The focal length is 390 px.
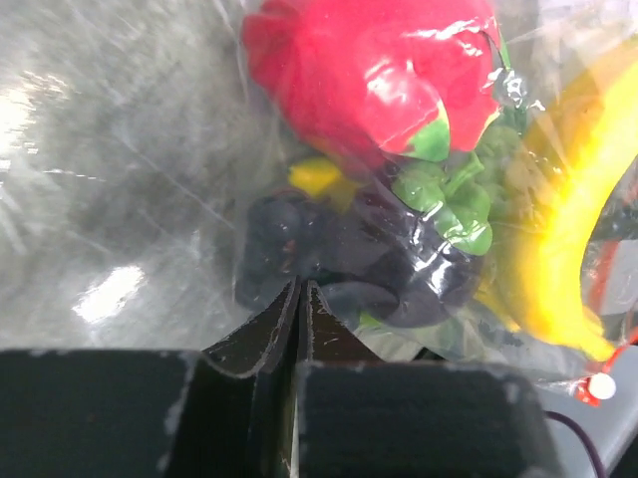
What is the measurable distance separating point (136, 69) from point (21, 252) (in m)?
0.095

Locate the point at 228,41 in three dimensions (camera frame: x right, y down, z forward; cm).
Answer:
(-4.3, -9.8, 18.9)

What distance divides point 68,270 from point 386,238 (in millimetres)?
146

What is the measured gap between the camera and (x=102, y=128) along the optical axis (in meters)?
0.172

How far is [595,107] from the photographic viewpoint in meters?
0.161

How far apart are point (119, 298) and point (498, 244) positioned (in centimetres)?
18.9

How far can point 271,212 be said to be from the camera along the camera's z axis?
0.575ft

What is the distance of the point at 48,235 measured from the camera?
17.2 centimetres

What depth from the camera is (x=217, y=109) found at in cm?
19.5

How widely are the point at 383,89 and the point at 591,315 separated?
17.0 cm

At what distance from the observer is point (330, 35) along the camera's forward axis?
137 millimetres

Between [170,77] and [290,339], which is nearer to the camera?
[290,339]

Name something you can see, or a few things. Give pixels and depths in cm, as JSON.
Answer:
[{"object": "dragon fruit", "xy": [369, 70], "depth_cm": 13.8}]

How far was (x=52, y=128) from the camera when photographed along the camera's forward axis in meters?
0.163

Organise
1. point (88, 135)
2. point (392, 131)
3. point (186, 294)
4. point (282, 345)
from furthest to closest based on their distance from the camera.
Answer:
1. point (186, 294)
2. point (88, 135)
3. point (392, 131)
4. point (282, 345)

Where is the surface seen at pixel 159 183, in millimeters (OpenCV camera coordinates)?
(-77, -28, 190)

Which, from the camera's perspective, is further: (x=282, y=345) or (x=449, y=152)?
(x=449, y=152)

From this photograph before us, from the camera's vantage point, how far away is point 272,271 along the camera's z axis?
18.3cm
